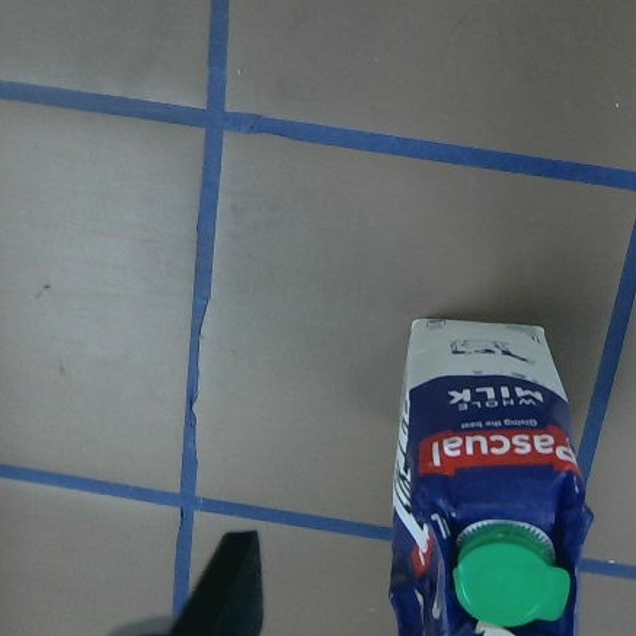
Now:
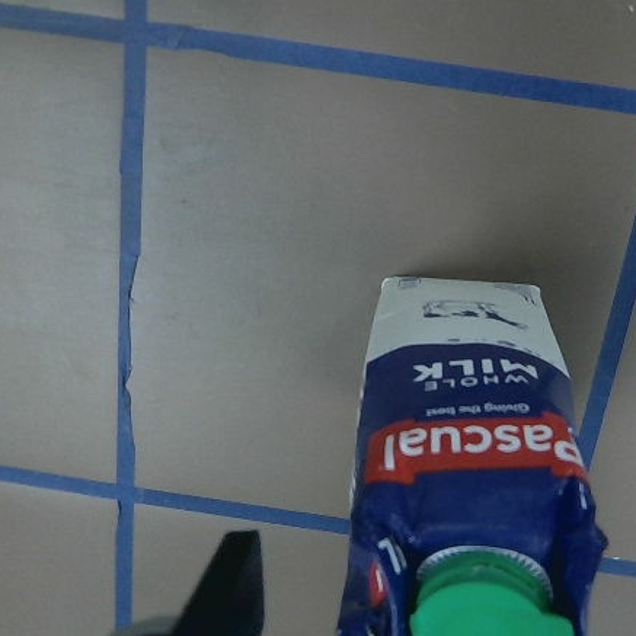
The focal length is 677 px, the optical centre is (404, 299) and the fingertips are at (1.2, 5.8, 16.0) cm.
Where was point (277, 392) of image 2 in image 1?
[321, 415]
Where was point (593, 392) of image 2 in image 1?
[589, 415]
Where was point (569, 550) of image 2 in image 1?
[567, 523]
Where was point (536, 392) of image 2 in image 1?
[542, 411]
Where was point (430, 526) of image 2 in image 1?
[467, 505]
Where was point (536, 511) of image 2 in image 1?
[543, 495]
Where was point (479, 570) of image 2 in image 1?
[502, 536]
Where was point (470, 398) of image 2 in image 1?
[493, 415]
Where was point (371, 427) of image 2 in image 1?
[419, 436]
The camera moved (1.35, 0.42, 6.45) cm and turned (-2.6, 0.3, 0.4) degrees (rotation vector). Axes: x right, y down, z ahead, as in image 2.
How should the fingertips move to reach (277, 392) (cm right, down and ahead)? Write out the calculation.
In image 1: (321, 415)
Lens distortion: small
Corrected for the turn = (321, 415) rotated by (2.6, -0.3, -0.4) degrees = (319, 384)
Parallax in x = 319 - 277 = 42 px
Pixels from centre = 319 - 404 = -85 px
Depth = (focal length * move right - pixels from centre * move ahead) / parallax = (677 * 1.35 - (-85) * 6.45) / 42 = (913.95 - (-548.25)) / 42 = 1462.2 / 42 = 34.8 cm
Right of the camera = (x - centre x) * depth / focal length = (277 - 404) * 34.8 / 677 = -6.5 cm
Down from the camera = (y - centre y) * depth / focal length = (392 - 299) * 34.8 / 677 = 4.8 cm
Offset = (right, down, depth) - fingertips = (-6.5, 4.8, 34.8) - (1.2, 5.8, 16.0) = (-7.7, -1.0, 18.8) cm
Between the fingers? no
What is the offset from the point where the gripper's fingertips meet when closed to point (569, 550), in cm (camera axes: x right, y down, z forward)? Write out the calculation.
In image 1: (567, 523)
Lens distortion: small
Corrected for the turn = (567, 523) rotated by (2.6, -0.3, -0.4) degrees = (562, 488)
Parallax in y = 488 - 550 = -62 px
Pixels from centre = 488 - 299 = 189 px
Depth = (focal length * move down - pixels from centre * move ahead) / parallax = (677 * 0.42 - 189 * 6.45) / (-62) = (284.34 - 1219.05) / (-62) = -934.71 / (-62) = 15.1 cm
Right of the camera = (x - centre x) * depth / focal length = (569 - 404) * 15.1 / 677 = 3.7 cm
Down from the camera = (y - centre y) * depth / focal length = (550 - 299) * 15.1 / 677 = 5.6 cm
Offset = (right, down, depth) - fingertips = (3.7, 5.6, 15.1) - (1.2, 5.8, 16.0) = (2.5, -0.2, -0.9) cm
Between the fingers? maybe
